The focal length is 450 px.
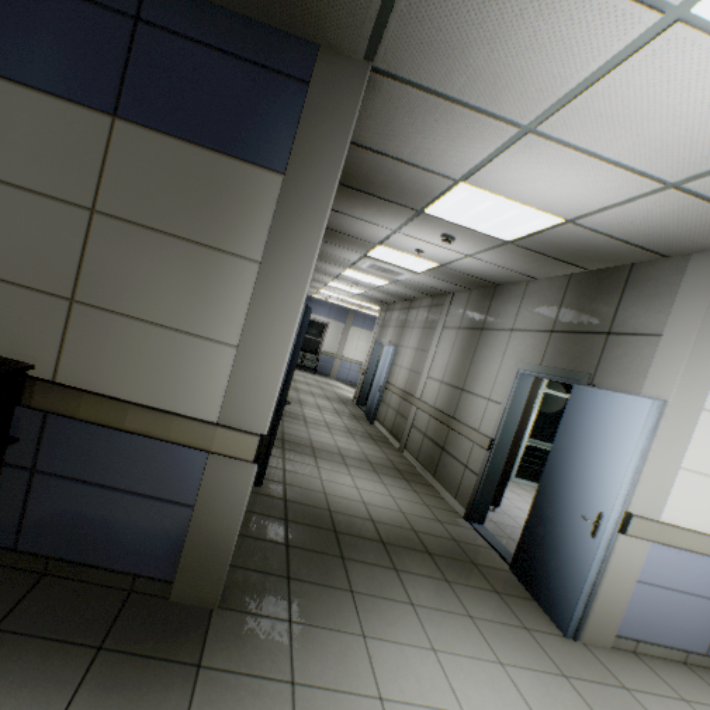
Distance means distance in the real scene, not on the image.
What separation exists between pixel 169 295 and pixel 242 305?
1.34 feet

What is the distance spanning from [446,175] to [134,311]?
8.49 feet

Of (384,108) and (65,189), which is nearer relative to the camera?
(65,189)

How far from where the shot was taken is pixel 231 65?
248 cm

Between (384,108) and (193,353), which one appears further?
(384,108)

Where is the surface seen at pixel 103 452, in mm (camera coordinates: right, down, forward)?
(-1467, 568, 2492)

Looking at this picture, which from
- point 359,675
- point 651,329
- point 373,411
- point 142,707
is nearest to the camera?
point 142,707

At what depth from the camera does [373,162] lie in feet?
12.6

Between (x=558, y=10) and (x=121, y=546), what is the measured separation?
11.1 feet

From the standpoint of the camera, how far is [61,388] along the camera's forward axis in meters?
2.38

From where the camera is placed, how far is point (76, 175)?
2.38m

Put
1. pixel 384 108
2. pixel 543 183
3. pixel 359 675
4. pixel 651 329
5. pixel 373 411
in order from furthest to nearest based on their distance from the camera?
1. pixel 373 411
2. pixel 651 329
3. pixel 543 183
4. pixel 384 108
5. pixel 359 675

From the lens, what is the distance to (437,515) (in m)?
5.79

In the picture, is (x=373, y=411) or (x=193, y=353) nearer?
(x=193, y=353)

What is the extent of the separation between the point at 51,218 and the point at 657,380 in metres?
4.42

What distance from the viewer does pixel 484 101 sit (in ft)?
8.65

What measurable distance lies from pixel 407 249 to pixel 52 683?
19.3 feet

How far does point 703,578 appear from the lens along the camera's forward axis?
3.86 m

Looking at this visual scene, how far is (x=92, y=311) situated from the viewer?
244 centimetres

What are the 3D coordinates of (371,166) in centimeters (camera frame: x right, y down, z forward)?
(13, -158, 395)

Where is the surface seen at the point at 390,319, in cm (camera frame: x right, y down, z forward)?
(97, -97, 1325)

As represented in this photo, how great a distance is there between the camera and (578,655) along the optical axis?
345cm

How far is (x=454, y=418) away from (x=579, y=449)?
295cm
